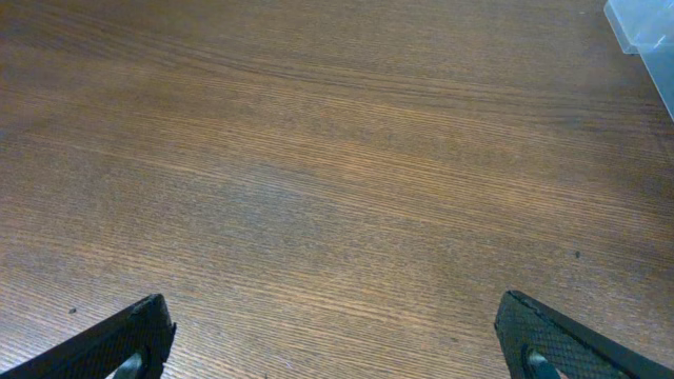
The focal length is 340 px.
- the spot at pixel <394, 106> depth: 28.2cm.
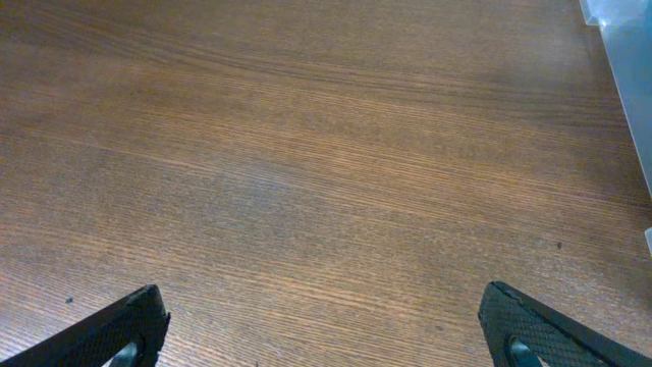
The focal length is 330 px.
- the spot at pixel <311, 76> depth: 29.9cm.
